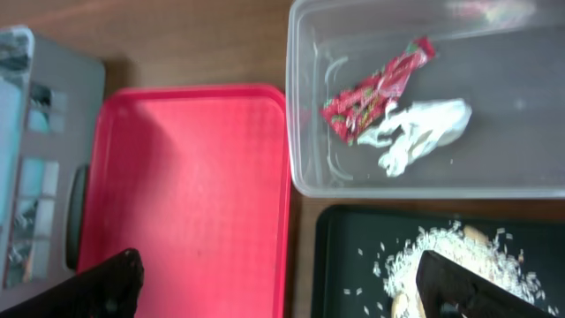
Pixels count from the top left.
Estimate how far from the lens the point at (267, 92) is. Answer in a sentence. The range from the camera to the point at (267, 92) is 35.6cm.
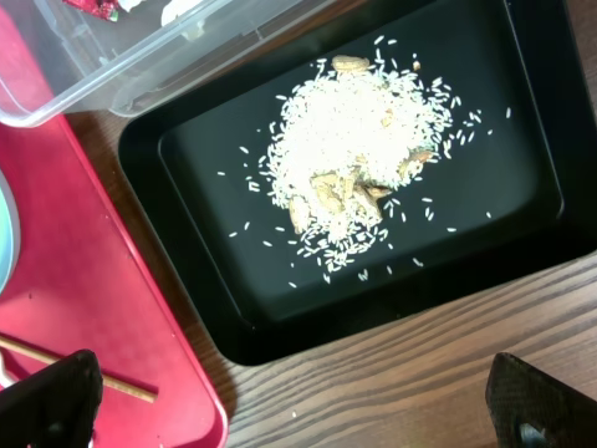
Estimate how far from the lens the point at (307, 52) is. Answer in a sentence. The range from the camera to the point at (307, 52) is 25.9cm.
